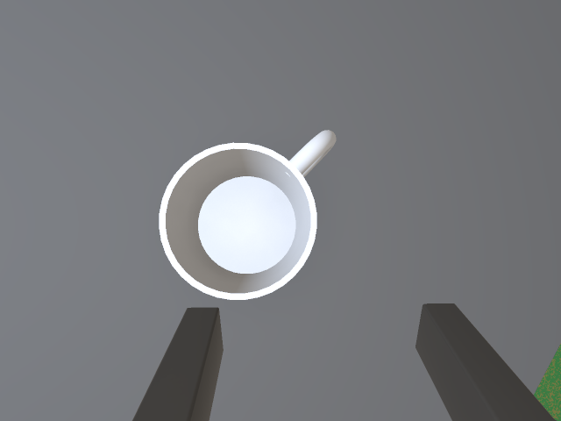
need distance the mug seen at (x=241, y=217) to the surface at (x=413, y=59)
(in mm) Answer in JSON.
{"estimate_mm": 176}
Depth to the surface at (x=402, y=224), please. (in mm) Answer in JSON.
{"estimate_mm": 245}
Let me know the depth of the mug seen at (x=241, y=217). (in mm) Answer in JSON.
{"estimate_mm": 236}
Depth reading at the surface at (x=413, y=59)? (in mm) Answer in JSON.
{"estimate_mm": 254}
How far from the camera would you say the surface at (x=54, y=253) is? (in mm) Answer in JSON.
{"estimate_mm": 232}
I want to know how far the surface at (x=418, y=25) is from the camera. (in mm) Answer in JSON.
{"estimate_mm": 256}
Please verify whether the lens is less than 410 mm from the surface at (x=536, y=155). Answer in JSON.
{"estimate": true}
